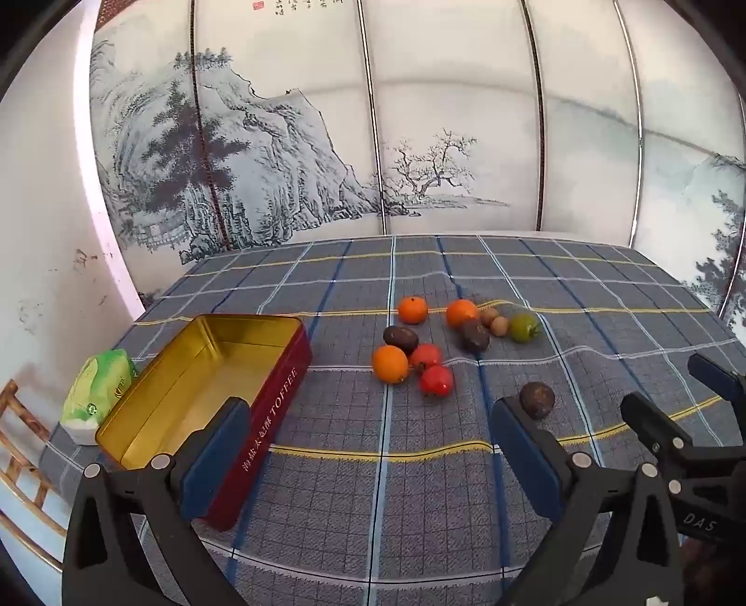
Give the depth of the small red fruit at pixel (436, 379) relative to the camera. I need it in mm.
283 millimeters
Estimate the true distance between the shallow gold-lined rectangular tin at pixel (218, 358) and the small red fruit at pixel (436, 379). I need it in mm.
304 millimeters
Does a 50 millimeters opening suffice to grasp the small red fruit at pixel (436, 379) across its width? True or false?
true
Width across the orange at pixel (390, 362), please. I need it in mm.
39 millimeters
